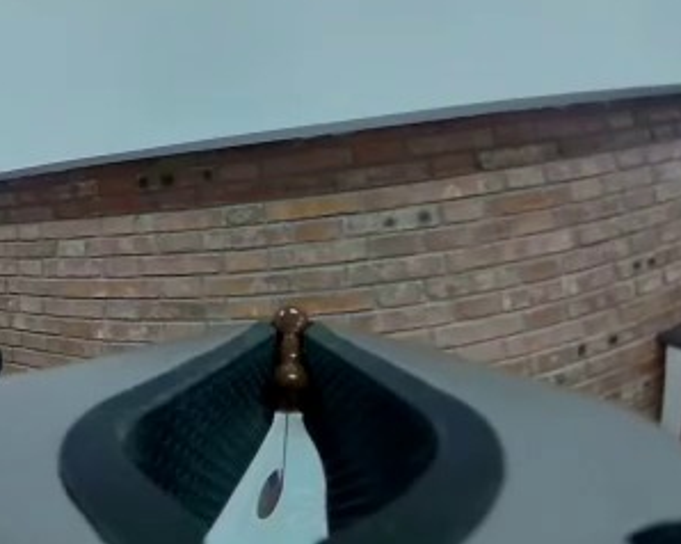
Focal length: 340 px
- What's the distance to the spot at pixel x=284, y=10 from the camera position? In mm, please.
= 626
- Can you tell how far the spot at pixel x=186, y=181 is from the camera? In mm, please.
= 808
- ok so the spot at pixel x=115, y=33 and the spot at pixel x=21, y=216, which one is further away from the camera in this shot
= spot at pixel x=21, y=216
- What's the depth to the spot at pixel x=577, y=286? In mm, please.
= 845
- which is deeper the spot at pixel x=94, y=72 or the spot at pixel x=583, y=142
= spot at pixel x=583, y=142
- How far apart, point to point, are the spot at pixel x=577, y=286 and the spot at pixel x=284, y=10? In mm, please.
= 1000
- Tell me the distance between the spot at pixel x=21, y=216 and the spot at pixel x=115, y=33. In mm, please.
= 664
